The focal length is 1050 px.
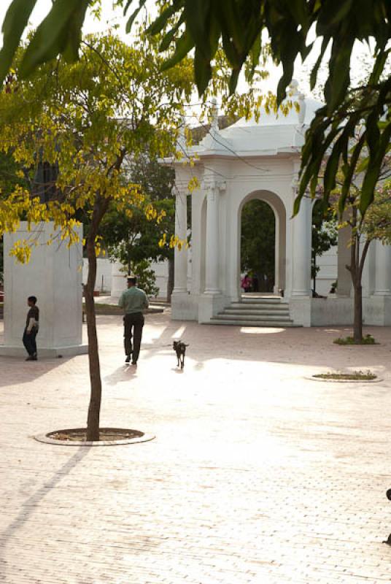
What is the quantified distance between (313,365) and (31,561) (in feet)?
48.5

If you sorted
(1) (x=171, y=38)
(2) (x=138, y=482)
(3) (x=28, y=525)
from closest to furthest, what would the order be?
(1) (x=171, y=38) → (3) (x=28, y=525) → (2) (x=138, y=482)

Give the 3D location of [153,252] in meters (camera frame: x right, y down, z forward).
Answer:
(-1.83, -1.70, 45.84)

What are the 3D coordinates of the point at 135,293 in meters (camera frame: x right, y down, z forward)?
(-1.16, 0.04, 20.28)

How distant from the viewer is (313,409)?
13641 mm

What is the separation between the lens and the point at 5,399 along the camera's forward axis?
14.4 metres

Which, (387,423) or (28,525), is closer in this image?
(28,525)

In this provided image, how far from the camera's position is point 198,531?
270 inches

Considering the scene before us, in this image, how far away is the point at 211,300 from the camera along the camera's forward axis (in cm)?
3491

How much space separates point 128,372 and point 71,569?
42.3 feet

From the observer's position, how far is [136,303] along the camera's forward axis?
802 inches

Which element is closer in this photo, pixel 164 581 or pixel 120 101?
pixel 164 581

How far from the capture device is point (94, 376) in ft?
37.1

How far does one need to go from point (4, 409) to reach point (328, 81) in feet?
36.0

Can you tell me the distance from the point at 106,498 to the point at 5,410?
562 cm

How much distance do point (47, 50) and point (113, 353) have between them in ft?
69.7

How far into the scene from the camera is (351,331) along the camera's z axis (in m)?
32.1

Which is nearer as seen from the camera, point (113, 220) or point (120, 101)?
point (120, 101)

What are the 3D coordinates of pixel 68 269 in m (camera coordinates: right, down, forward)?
(-2.71, -0.49, 22.52)

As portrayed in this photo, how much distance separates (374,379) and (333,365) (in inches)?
122

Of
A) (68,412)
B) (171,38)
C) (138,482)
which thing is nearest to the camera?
(171,38)

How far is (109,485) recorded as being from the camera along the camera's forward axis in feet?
27.7

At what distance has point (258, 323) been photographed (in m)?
33.9
